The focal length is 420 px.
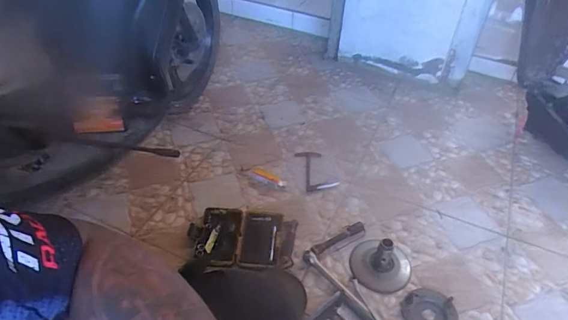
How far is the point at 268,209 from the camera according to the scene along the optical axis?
3.420ft

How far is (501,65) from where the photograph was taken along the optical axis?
147.0cm

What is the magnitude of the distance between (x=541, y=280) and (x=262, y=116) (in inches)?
33.23

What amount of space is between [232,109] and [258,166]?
0.25 meters

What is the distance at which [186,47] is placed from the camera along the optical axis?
42.65 inches

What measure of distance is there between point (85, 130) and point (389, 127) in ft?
2.83

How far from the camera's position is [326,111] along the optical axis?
4.378 ft

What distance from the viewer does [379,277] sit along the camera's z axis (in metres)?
0.91

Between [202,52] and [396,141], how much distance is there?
0.62 meters

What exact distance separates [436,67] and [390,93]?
0.19 meters

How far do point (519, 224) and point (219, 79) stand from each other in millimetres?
966

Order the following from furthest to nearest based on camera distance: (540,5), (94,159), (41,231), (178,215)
(540,5), (178,215), (94,159), (41,231)

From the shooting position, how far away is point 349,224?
3.314ft

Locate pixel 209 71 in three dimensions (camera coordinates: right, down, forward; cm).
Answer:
(-22.0, -26.0, 122.1)

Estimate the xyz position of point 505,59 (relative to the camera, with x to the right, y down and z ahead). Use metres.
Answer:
(0.781, -0.353, 1.465)

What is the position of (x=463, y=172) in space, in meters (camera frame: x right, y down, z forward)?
(0.498, 0.036, 1.155)

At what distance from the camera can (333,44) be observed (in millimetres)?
1524

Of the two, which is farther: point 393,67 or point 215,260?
point 393,67

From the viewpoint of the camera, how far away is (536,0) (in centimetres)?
112.8

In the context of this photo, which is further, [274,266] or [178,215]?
[178,215]

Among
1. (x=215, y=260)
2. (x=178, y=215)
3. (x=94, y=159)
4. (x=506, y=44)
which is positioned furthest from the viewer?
(x=506, y=44)

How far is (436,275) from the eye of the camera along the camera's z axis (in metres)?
0.93

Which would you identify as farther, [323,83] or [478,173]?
[323,83]
